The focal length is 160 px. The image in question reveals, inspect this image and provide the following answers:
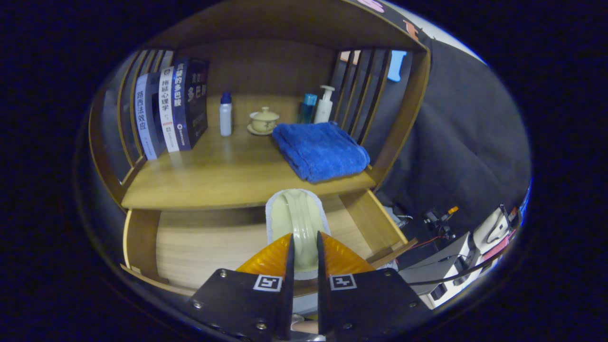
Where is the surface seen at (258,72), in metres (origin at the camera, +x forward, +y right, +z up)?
(0.347, -0.147, 0.359)

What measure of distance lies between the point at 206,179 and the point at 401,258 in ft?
3.383

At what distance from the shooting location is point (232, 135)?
0.388 metres

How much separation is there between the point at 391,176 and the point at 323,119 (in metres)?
0.978

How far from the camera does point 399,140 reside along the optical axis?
255 mm

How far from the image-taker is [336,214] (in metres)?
0.385

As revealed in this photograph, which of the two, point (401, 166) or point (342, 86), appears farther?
point (401, 166)

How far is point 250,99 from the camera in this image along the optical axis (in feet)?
1.330

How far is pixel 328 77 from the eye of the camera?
42.6cm

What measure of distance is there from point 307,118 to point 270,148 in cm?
18.1

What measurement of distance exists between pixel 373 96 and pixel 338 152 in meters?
0.198

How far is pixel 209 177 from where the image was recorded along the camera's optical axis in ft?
0.806

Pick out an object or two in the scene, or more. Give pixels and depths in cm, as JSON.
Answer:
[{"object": "countertop", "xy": [223, 176], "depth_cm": 25.6}, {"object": "open drawer", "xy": [200, 246], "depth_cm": 23.1}]

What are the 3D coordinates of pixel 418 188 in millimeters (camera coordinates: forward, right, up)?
(941, 824, -94)

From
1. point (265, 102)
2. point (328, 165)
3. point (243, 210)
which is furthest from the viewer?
point (265, 102)

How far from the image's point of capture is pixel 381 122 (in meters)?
0.743

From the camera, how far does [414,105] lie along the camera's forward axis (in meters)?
0.203

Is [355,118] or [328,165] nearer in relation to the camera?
[328,165]
